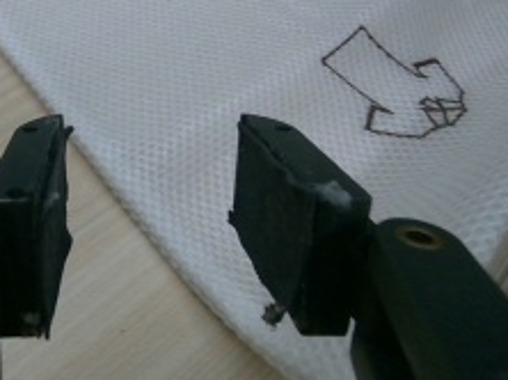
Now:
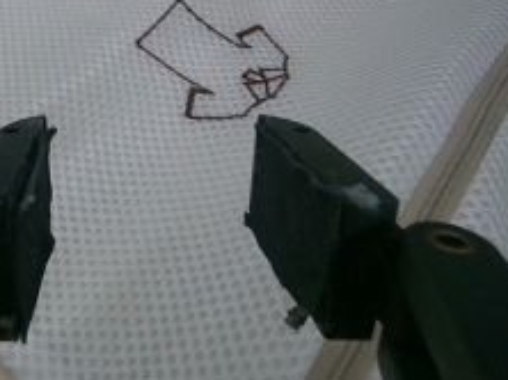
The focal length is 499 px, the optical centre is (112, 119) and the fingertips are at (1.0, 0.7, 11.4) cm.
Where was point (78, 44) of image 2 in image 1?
[269, 54]
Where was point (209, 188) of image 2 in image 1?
[389, 192]
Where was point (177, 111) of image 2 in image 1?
[358, 123]
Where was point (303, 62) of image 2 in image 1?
[477, 98]
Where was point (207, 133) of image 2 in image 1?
[386, 147]
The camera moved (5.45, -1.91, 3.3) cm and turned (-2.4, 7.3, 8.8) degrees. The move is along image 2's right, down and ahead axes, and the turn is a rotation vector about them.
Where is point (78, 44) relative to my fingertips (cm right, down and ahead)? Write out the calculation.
Match in image 1: (269, 54)
Lens distortion: small
Corrected for the turn = (269, 54) rotated by (2.4, -7.3, -8.8) degrees = (190, 17)
Shift in x = 190 − 78 = 112 px
Pixels from centre = 190 − 112 = 78 px
Depth = (focal length × move right − pixels from centre × move ahead) ÷ shift = (499 × 5.45 − 78 × 3.3) ÷ 112 = (2719.55 − 257.4) ÷ 112 = 2462.15 ÷ 112 = 22.0 cm
Right of the camera = (x − centre x) × depth ÷ focal length = (78 − 112) × 22.0 ÷ 499 = -1.5 cm
Down from the camera = (y − centre y) × depth ÷ focal length = (44 − 119) × 22.0 ÷ 499 = -3.3 cm
Offset = (right, down, depth) − fingertips = (-1.5, -3.3, 22.0) − (1.0, 0.7, 11.4) = (-2.5, -4.0, 10.6) cm
If I closed now, would that point be between the fingertips? no
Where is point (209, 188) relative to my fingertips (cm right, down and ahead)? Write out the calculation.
Match in image 1: (389, 192)
Lens distortion: small
Corrected for the turn = (389, 192) rotated by (2.4, -7.3, -8.8) degrees = (316, 131)
Shift in x = 316 − 209 = 107 px
Pixels from centre = 316 − 112 = 204 px
Depth = (focal length × move right − pixels from centre × move ahead) ÷ shift = (499 × 5.45 − 204 × 3.3) ÷ 107 = (2719.55 − 673.2) ÷ 107 = 2046.35 ÷ 107 = 19.1 cm
Right of the camera = (x − centre x) × depth ÷ focal length = (209 − 112) × 19.1 ÷ 499 = 3.7 cm
Down from the camera = (y − centre y) × depth ÷ focal length = (188 − 119) × 19.1 ÷ 499 = 2.6 cm
Offset = (right, down, depth) − fingertips = (3.7, 2.6, 19.1) − (1.0, 0.7, 11.4) = (2.7, 1.9, 7.7) cm
If I closed now, would that point be between the fingertips? no
